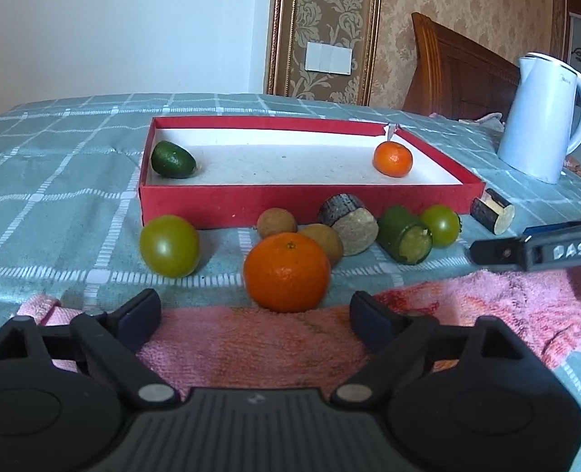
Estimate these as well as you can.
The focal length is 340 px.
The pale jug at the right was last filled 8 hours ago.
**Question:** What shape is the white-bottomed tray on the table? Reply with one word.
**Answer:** Rectangular

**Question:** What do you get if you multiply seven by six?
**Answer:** Seven multiplied by six is forty-two.

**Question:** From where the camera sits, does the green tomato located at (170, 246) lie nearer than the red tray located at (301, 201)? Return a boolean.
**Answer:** True

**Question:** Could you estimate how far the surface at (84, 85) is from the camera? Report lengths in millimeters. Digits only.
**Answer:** 710

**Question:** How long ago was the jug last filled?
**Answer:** 8 hours ago

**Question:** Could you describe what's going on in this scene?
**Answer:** A black gripper is reaching over a table covered with a striped blue-green cloth and a pink towel. Round orange and green fruits, small brown round items and cut cylindrical pieces sit in front of a red-rimmed tray, which has two more items in it. A wooden chair and a pale blue jug are in the background.

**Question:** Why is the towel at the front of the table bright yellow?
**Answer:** The towel at the front is pink, not yellow.

